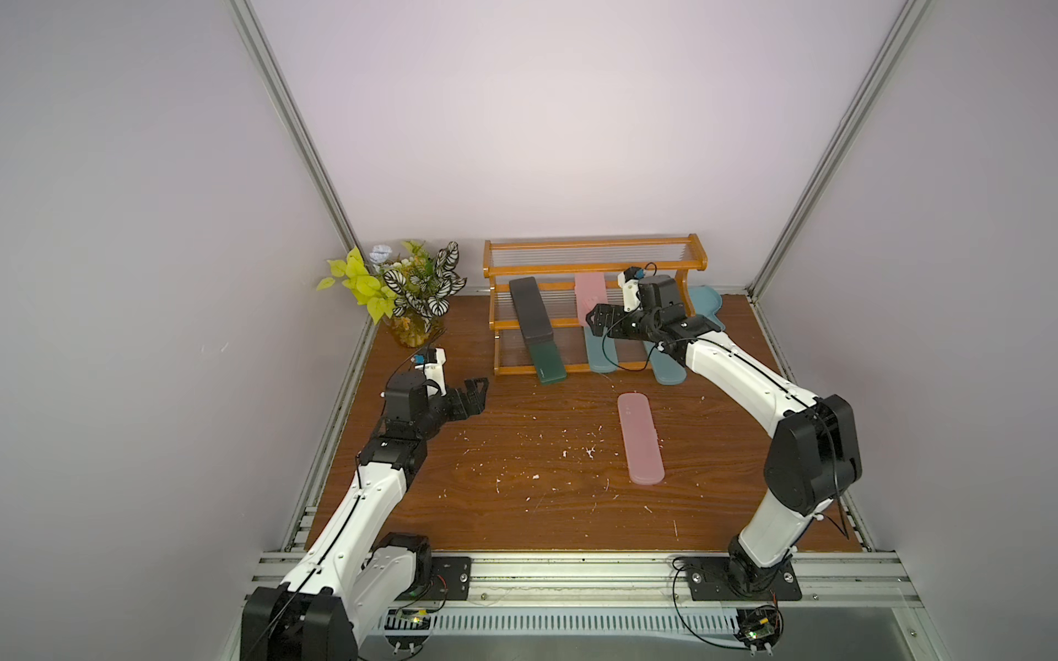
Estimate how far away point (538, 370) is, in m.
0.997
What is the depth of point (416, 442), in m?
0.617
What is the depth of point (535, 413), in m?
0.969
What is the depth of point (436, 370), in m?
0.748
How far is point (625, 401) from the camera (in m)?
0.978
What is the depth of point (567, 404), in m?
0.988
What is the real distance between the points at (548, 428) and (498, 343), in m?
0.259
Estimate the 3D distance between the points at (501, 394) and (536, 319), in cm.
22.3
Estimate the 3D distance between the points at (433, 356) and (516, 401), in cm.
31.5
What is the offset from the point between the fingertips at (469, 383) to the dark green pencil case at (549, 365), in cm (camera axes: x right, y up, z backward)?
17.1, 1.9, -19.3
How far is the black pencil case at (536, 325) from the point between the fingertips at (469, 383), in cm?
21.2
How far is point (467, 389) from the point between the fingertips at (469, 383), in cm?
9.1
